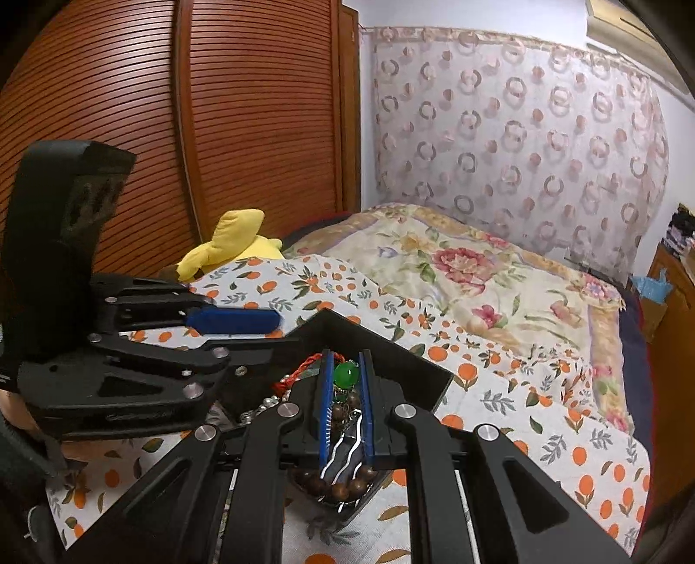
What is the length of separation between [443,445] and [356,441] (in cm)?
13.8

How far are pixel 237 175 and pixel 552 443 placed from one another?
1006 millimetres

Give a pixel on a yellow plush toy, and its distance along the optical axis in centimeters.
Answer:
[235,243], 57.2 centimeters

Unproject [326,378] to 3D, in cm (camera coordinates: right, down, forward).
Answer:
(-0.7, 3.4, 10.2)

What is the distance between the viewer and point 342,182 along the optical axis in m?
1.25

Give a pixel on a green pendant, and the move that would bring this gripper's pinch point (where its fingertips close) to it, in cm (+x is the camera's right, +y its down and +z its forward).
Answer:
[346,374], offset (-0.1, 0.1, -1.1)

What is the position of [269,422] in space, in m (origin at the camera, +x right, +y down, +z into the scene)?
(-0.023, 0.040, 0.073)

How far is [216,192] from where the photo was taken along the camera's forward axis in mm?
759

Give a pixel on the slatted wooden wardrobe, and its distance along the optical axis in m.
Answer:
(261,130), 0.790 m

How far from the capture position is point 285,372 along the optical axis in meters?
0.23

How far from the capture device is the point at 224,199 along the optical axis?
0.79 metres

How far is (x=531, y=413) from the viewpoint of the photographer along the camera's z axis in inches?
7.55

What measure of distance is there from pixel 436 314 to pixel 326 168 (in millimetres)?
834

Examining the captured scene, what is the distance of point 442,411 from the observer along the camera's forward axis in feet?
0.69

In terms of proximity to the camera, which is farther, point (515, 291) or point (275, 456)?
point (515, 291)

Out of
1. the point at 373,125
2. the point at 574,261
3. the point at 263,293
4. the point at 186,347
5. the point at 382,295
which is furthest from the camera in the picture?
the point at 373,125

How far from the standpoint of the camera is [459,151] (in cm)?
159.3

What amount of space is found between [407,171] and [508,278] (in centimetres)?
139.3

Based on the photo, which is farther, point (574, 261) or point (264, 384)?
point (574, 261)

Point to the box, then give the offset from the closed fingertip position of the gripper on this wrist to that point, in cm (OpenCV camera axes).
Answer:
[391,365], offset (3.6, 2.2, 8.1)

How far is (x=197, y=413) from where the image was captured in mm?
78
